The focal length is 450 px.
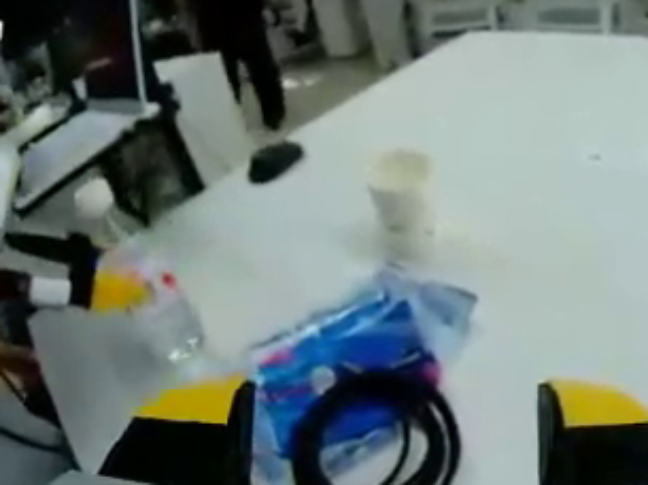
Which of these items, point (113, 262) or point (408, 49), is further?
point (408, 49)

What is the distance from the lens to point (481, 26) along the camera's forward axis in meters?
2.479

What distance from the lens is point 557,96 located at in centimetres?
60.9

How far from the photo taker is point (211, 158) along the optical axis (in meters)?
2.086

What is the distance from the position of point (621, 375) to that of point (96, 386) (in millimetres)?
455

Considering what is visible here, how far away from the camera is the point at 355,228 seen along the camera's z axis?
49.1cm

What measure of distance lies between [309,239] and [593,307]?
0.304 metres

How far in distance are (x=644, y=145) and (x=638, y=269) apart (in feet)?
0.738

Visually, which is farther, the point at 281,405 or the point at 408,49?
the point at 408,49

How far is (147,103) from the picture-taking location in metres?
0.613

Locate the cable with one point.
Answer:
(374, 449)

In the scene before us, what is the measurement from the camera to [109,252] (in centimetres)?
34.4

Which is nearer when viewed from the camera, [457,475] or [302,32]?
[457,475]

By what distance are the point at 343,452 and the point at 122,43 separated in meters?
0.621

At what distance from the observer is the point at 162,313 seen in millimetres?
362

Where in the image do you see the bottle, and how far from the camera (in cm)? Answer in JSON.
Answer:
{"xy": [162, 311], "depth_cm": 36.1}

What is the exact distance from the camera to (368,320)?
0.331 meters

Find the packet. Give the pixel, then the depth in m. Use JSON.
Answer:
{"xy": [353, 343], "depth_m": 0.324}

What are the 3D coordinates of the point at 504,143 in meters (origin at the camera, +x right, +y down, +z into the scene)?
(0.235, -0.126, 0.544)

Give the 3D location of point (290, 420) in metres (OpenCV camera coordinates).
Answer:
(-0.026, 0.124, 0.297)
